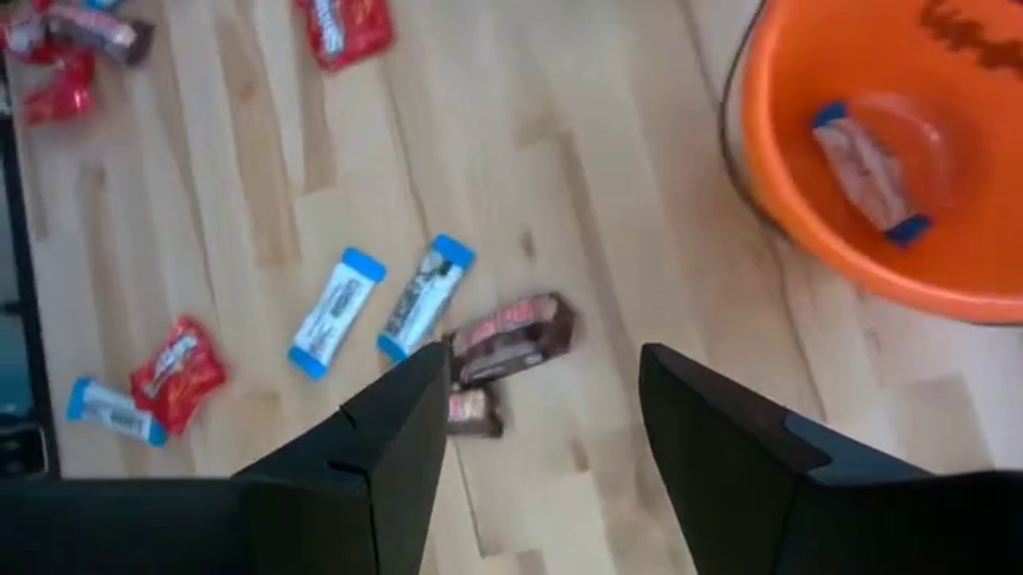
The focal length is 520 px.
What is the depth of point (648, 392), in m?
0.103
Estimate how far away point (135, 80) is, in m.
0.448
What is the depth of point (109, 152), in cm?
45.0
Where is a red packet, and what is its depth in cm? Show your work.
Pixel: (176, 380)
Edge pixels: (150, 410), (209, 342)
Span in pixels = √((209 − 150)² + (410 − 342)²) = 90 px
Physical span ≈ 6.7 cm
Distance = focal length × physical span / span in pixels = 520 × 6.7 / 90 = 38.7 cm
